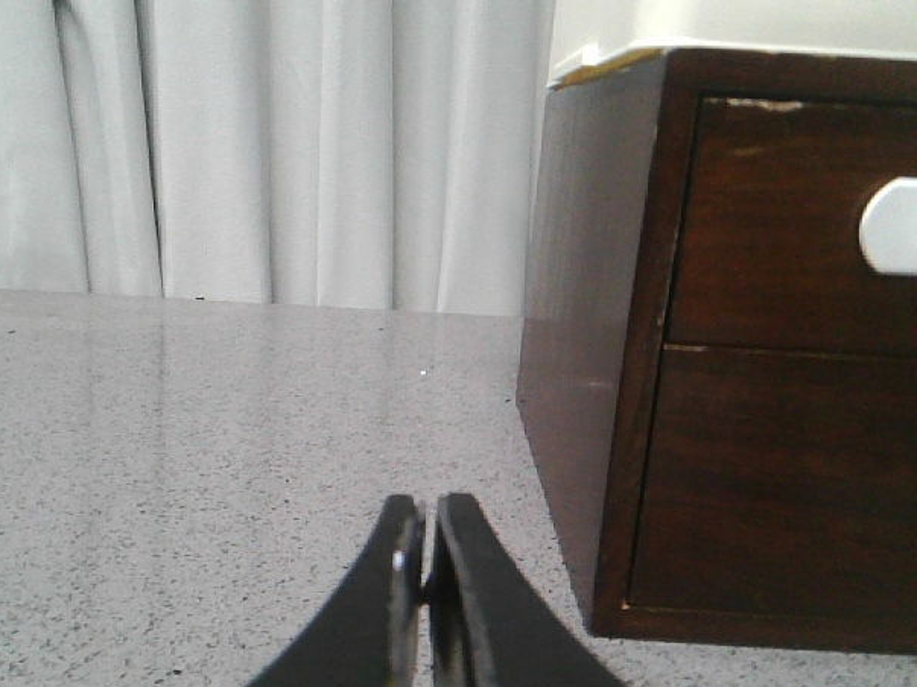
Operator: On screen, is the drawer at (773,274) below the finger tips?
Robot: no
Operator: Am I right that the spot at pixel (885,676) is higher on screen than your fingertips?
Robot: no
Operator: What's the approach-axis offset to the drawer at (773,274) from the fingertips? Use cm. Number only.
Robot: 14.1
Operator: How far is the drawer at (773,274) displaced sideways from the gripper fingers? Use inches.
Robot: right 4.5
